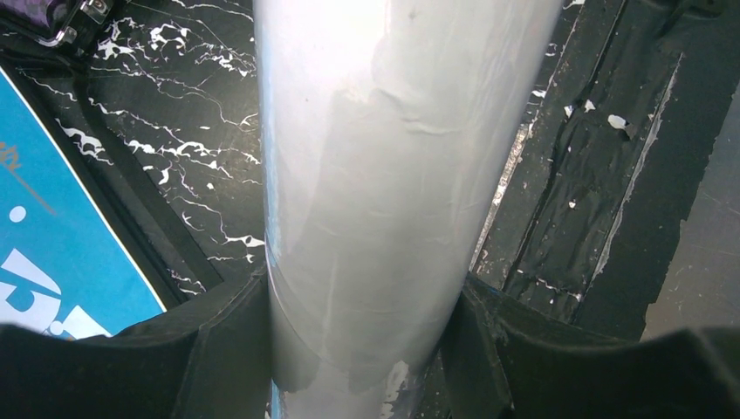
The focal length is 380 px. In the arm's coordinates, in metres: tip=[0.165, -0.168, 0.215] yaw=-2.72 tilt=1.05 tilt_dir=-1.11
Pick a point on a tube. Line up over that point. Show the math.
Tube: pixel (396, 78)
Where the gripper would land: (357, 258)
Offset right in the image: about 0.012 m
Offset up in the image: about 0.025 m
Image right, in the arm's axes = (cos(yaw), sin(yaw)) = (cos(-2.72), sin(-2.72)) = (-0.912, -0.409)
Image up, in the arm's axes = (-sin(yaw), cos(yaw)) = (0.409, -0.912)
Move = offset right * image right + offset up * image up = 0.012 * (-0.912, -0.409) + 0.025 * (0.409, -0.912) = (-0.001, -0.028) m
Goal = tip + move = (0.165, -0.168) + (-0.001, -0.028) = (0.164, -0.196) m
Length of the move = sqrt((-0.001)^2 + (-0.028)^2) = 0.028 m
Lined up before moving (within 0.02 m)? 0.028 >= 0.02, so no
